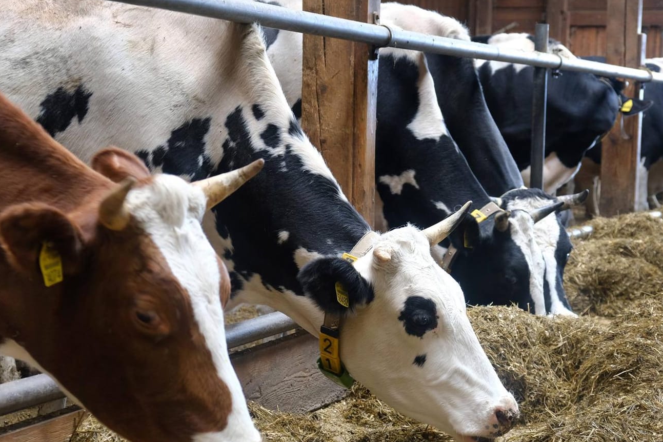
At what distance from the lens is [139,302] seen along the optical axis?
1.76 m

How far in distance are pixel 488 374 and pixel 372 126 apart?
140cm

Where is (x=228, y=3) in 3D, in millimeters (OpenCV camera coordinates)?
(-362, -764, 2919)

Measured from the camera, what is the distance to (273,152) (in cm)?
329

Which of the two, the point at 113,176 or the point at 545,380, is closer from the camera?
the point at 113,176

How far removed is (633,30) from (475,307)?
538cm

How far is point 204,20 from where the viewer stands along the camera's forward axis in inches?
139

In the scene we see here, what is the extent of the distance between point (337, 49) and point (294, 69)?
88 cm

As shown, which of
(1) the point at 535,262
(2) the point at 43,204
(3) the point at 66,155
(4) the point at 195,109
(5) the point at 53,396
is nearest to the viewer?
(2) the point at 43,204

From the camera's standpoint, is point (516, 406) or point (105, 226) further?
point (516, 406)

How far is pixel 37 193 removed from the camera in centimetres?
187

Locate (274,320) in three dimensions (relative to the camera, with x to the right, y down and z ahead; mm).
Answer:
(-245, 423, 3515)

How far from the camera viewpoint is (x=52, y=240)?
1700mm

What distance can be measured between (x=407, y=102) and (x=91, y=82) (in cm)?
217

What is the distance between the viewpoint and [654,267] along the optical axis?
6.11 metres

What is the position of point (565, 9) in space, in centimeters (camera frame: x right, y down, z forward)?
(401, -362, 1431)

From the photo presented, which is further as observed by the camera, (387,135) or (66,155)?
(387,135)

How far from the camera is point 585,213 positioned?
1096 centimetres

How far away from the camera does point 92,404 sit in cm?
189

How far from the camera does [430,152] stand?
15.9 ft

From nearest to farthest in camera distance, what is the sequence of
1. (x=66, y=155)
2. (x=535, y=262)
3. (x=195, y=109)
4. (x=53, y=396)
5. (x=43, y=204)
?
(x=43, y=204) < (x=66, y=155) < (x=53, y=396) < (x=195, y=109) < (x=535, y=262)

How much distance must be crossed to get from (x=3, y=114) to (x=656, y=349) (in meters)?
3.09

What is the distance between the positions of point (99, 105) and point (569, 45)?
12683 millimetres
